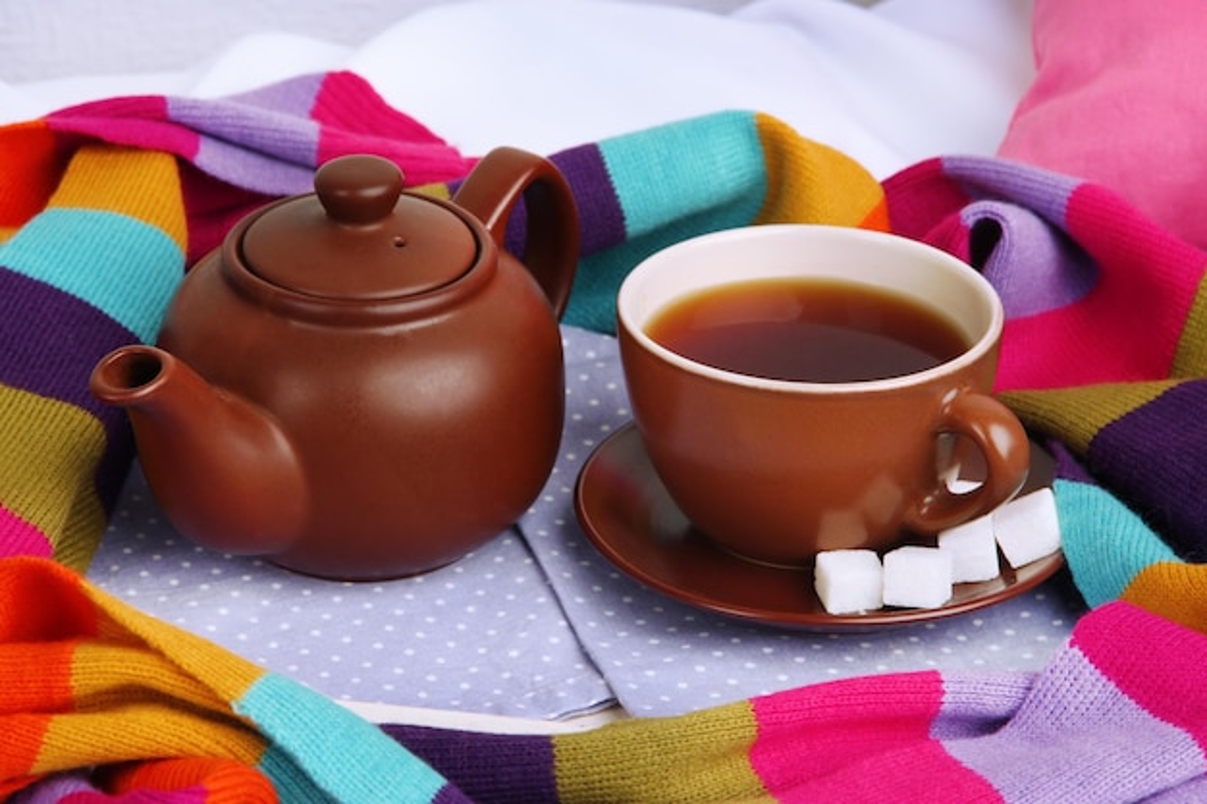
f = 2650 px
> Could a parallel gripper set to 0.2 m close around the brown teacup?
Yes
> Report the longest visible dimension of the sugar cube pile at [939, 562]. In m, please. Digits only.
0.073
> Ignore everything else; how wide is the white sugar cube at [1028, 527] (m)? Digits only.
0.021
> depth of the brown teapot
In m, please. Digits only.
0.751
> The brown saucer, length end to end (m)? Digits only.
0.139
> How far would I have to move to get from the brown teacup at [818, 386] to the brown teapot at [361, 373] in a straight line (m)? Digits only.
0.129
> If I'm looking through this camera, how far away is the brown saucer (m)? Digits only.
0.784
